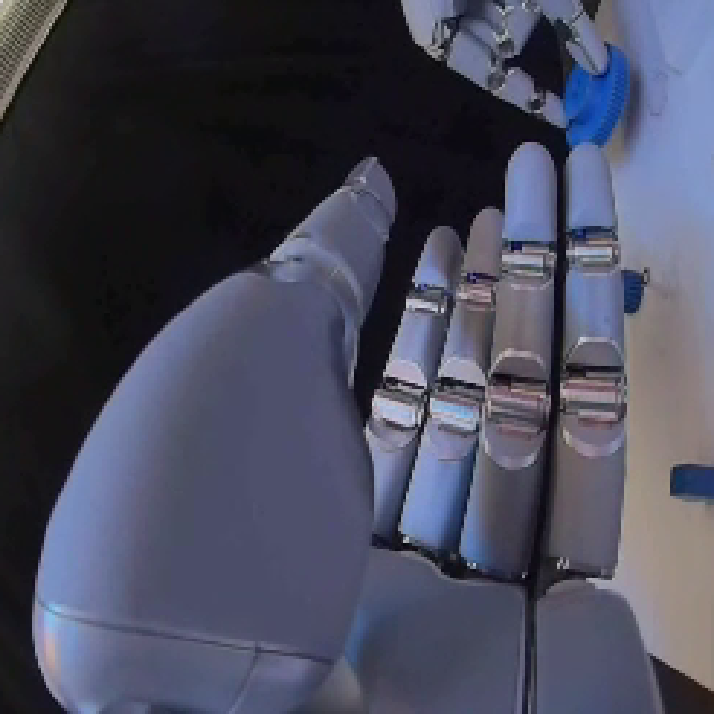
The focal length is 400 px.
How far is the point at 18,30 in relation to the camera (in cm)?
72.2

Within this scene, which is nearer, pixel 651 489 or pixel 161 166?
pixel 651 489

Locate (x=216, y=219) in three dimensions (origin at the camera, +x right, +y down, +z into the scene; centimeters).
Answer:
(-24.8, -19.5, 65.2)

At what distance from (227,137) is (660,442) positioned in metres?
0.744

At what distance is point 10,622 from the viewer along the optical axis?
1.807ft

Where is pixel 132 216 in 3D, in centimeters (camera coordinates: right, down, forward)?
(-43.8, -21.7, 67.0)

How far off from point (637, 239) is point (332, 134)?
1.830 feet

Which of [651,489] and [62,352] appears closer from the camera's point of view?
[651,489]

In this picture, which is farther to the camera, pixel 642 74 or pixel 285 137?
pixel 285 137

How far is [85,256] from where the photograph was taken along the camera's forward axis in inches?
26.18

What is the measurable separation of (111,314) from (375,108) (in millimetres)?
577

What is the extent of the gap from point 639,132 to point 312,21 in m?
0.717

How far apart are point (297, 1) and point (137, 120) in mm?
411

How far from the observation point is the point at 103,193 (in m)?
0.685

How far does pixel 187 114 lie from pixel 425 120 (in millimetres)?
476

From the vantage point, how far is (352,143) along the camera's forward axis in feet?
2.131

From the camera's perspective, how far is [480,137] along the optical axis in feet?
2.053

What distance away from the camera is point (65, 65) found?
769mm

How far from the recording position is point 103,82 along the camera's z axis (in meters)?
0.738

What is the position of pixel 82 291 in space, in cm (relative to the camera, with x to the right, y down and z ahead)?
(-53.9, -9.6, 65.5)

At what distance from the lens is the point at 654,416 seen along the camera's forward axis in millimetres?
181
